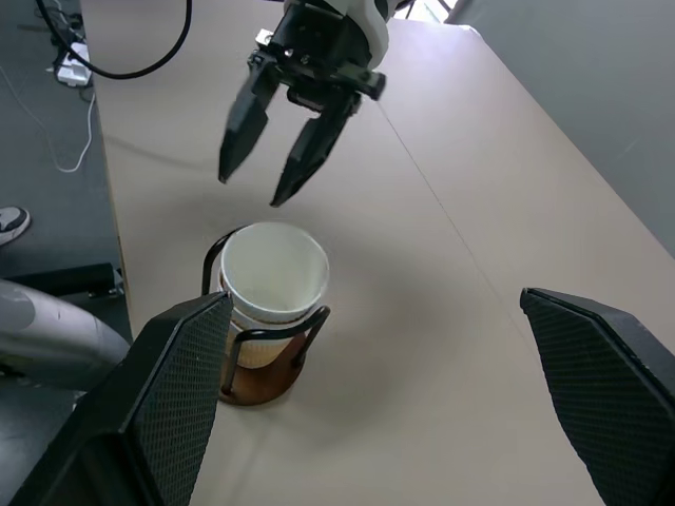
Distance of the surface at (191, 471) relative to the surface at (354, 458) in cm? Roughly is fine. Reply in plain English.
The vector from the surface at (354, 458) to the surface at (191, 471) has a length of 31 cm.
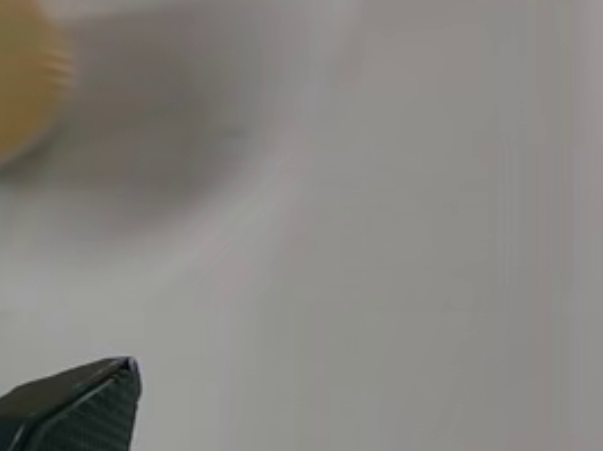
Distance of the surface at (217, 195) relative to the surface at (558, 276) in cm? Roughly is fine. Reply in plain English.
The vector from the surface at (558, 276) to the surface at (217, 195) has a length of 9 cm.
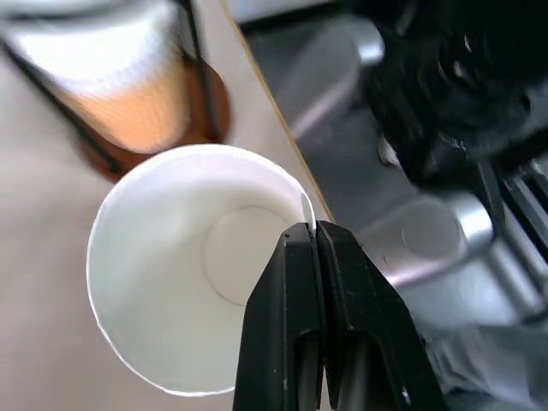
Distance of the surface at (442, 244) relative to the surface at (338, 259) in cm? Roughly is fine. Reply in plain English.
The vector from the surface at (338, 259) to the surface at (442, 244) has a length of 29 cm.
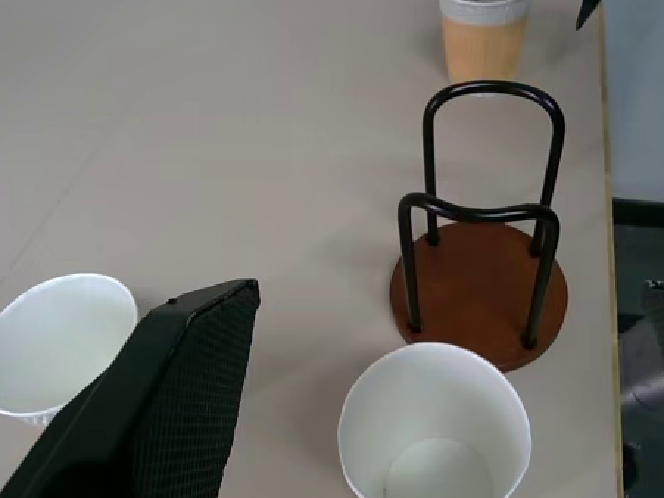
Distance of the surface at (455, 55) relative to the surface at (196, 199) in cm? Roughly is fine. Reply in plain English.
The vector from the surface at (196, 199) to the surface at (455, 55) has a length of 22 cm.
